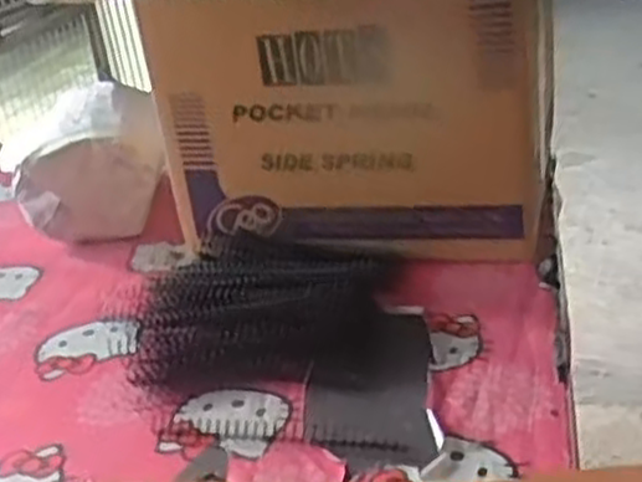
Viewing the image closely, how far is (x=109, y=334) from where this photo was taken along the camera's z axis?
71.6 centimetres

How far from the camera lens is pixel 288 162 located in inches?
29.48

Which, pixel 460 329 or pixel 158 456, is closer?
pixel 158 456

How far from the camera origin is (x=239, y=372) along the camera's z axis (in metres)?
0.63

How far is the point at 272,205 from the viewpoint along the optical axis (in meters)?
0.78

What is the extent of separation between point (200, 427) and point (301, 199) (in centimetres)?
24.1

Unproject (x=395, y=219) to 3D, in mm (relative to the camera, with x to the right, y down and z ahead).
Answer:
(61, -18, 750)

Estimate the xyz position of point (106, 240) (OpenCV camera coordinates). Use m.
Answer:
(-0.207, -0.001, 0.891)

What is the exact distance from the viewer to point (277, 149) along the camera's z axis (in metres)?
0.75

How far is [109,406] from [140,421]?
3.5cm

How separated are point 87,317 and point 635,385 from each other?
1545 mm

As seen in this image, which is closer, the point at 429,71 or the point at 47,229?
the point at 429,71

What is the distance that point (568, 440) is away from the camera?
53.8 cm

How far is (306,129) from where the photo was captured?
0.73 metres

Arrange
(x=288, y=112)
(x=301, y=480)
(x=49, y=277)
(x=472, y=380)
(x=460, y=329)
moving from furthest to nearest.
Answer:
(x=49, y=277), (x=288, y=112), (x=460, y=329), (x=472, y=380), (x=301, y=480)

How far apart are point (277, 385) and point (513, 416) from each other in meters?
0.16

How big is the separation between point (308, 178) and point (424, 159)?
0.10m

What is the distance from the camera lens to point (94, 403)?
0.64 metres

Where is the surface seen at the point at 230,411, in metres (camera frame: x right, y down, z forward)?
(-0.059, 0.111, 0.601)

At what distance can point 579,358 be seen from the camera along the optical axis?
2.10 meters

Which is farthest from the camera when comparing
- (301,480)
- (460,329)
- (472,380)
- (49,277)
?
(49,277)

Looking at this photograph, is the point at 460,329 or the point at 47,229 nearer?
the point at 460,329

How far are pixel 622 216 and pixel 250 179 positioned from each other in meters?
2.15
